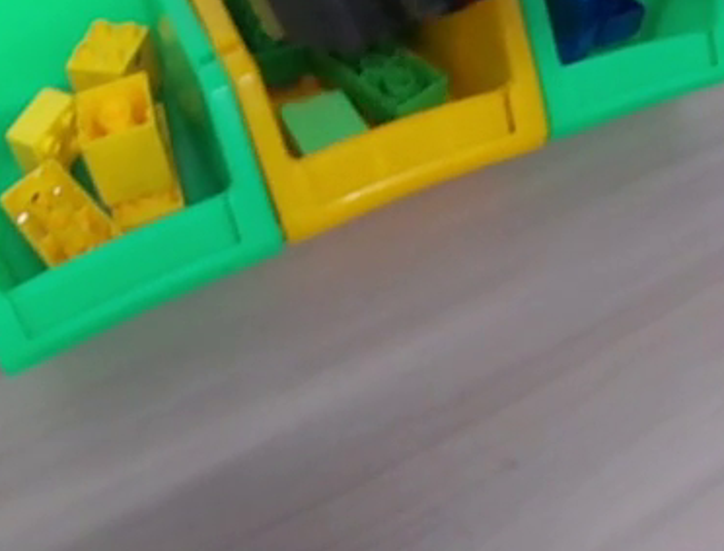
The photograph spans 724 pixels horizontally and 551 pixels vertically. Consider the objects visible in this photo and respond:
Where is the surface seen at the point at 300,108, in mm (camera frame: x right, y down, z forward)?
(-28, -74, 359)

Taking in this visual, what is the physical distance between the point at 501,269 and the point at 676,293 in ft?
0.251

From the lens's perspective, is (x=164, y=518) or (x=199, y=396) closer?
(x=164, y=518)

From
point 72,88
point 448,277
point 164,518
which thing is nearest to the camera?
point 164,518

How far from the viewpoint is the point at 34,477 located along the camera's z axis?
28.6 centimetres

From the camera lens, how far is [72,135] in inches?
14.01

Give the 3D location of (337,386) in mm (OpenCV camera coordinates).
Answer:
(-9, 42, 307)

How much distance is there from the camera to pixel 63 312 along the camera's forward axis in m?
0.285

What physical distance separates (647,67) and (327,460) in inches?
8.79

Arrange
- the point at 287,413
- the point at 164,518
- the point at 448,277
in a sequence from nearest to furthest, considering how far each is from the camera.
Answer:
the point at 164,518, the point at 287,413, the point at 448,277

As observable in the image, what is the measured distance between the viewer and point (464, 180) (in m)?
0.362

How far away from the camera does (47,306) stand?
283mm

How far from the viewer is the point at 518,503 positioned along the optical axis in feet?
0.922

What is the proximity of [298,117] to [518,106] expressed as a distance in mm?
96

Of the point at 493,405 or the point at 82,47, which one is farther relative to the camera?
the point at 82,47

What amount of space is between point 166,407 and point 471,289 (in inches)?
5.18

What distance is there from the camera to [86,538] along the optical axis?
0.898ft

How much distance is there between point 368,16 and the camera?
235mm

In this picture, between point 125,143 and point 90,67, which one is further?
point 90,67

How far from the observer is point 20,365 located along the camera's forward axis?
28.2 cm

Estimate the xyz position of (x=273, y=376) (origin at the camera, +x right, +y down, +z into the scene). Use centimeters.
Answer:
(-3.4, 3.8, 31.0)

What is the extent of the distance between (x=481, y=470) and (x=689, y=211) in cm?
16.1

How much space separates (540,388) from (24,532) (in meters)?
0.207
